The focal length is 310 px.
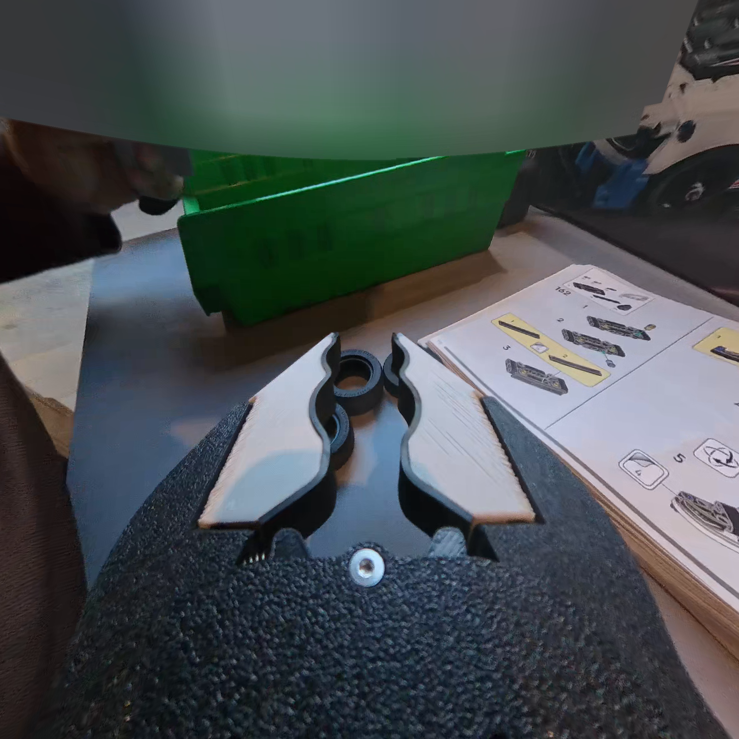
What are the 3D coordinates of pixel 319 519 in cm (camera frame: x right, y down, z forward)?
(-1.2, 3.5, 7.3)

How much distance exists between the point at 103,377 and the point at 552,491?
0.31 meters

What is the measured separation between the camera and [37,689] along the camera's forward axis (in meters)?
0.13

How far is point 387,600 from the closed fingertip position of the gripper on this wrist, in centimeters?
11.6

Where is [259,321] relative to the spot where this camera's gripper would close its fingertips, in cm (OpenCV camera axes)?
(-9.7, -2.8, 12.0)

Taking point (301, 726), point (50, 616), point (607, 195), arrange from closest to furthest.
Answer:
point (301, 726) < point (50, 616) < point (607, 195)

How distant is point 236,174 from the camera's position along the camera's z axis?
0.35 meters

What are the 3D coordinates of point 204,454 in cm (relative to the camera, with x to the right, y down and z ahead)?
(-4.1, 2.1, 7.6)

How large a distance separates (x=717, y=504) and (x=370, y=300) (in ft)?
0.82

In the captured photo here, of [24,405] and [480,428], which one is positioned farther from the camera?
[24,405]

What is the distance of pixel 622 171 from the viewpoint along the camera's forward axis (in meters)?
0.29

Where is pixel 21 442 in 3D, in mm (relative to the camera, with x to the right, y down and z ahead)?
(-196, 41, 175)

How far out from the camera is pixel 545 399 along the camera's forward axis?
0.628ft

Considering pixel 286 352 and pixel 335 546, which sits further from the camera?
pixel 286 352

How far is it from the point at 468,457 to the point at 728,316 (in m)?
0.32

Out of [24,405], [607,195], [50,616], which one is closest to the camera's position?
[50,616]

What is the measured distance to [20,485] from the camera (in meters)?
0.16

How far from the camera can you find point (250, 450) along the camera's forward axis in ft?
0.26

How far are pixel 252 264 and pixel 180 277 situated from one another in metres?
0.16

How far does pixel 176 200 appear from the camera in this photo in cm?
26.2

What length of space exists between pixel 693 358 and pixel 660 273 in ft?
0.43

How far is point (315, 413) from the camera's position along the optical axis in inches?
3.56

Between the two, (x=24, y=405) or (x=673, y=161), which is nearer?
(x=24, y=405)

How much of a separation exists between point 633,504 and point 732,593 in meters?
0.04

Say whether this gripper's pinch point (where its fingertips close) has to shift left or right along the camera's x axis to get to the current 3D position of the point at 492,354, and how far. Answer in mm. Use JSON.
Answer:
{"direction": "right", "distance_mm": 88}

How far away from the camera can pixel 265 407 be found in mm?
92

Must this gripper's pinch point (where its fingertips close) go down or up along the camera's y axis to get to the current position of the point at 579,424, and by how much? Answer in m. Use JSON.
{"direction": "down", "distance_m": 0.045}
